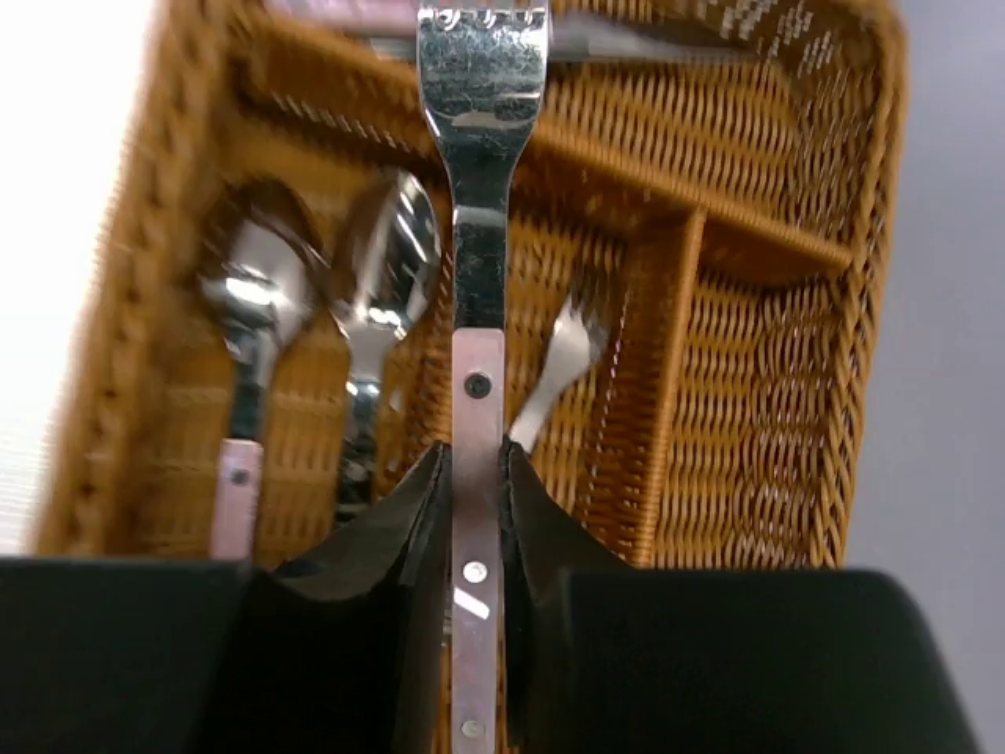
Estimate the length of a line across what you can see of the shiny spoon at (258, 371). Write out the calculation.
Physical size ≈ 11.4 cm
Edges: (258, 179), (258, 497)
Apparent size = 497 - 179 = 318 px
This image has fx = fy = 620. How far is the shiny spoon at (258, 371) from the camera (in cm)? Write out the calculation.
Depth = focal length × physical size / apparent size = 620 × 11.4 / 318 = 22.2 cm
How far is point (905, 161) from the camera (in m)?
0.357
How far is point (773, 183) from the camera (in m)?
0.321
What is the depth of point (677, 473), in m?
0.302
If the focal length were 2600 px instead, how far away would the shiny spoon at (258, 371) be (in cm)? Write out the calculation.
Depth = focal length × physical size / apparent size = 2600 × 11.4 / 318 = 93.2 cm
